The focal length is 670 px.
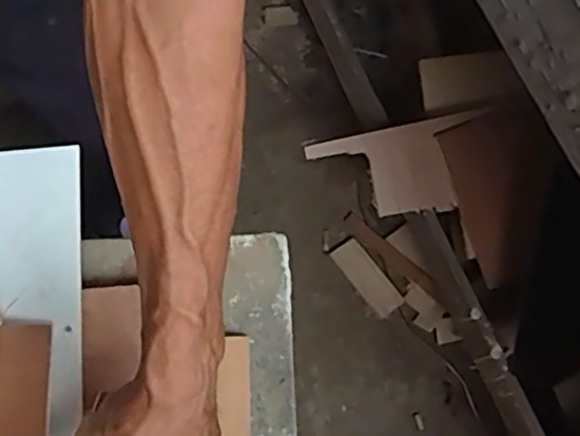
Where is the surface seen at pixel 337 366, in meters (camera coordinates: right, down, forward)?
(0.077, 0.241, 1.093)

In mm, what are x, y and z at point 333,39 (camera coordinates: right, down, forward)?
(69, -286, 1083)

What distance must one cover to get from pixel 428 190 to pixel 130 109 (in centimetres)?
76.2

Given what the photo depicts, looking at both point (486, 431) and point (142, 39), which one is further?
point (486, 431)

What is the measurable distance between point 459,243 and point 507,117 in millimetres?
198

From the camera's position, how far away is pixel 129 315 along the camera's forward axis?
0.52 m

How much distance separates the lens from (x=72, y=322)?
0.51 meters

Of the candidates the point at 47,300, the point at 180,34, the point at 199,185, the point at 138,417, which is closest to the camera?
the point at 180,34

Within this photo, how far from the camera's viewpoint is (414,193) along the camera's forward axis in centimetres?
99.7

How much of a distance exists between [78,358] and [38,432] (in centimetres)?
6.0

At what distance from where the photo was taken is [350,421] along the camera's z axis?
107.7 centimetres

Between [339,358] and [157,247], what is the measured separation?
2.703 feet

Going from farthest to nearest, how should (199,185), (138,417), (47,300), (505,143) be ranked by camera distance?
(505,143) → (47,300) → (138,417) → (199,185)

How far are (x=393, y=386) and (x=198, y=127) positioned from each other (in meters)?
0.89

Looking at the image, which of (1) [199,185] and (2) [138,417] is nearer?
(1) [199,185]

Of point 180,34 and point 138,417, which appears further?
point 138,417

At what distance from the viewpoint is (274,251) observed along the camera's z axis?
55.9cm

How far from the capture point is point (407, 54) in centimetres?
123.6

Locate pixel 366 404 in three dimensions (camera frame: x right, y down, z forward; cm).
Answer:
(12.1, 29.9, 108.4)

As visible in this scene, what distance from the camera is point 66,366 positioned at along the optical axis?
0.50 metres

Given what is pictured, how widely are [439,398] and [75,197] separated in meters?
0.78

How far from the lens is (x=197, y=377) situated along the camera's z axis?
1.106ft

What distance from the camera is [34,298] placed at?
1.686ft
